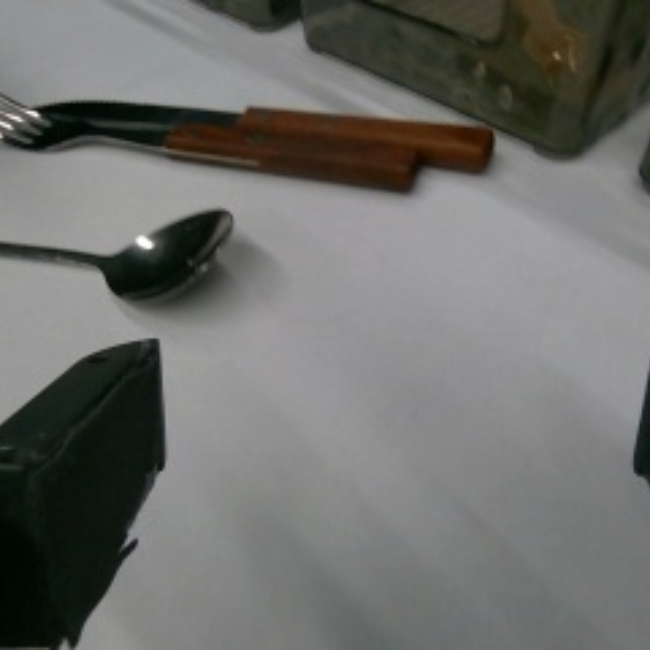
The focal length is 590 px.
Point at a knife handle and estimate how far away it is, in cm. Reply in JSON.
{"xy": [450, 144], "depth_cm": 20.4}
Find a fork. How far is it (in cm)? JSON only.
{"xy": [372, 153], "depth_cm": 20.6}
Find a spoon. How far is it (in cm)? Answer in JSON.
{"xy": [166, 255], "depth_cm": 17.7}
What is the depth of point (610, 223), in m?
0.19
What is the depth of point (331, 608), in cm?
12.0
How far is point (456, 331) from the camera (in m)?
0.16
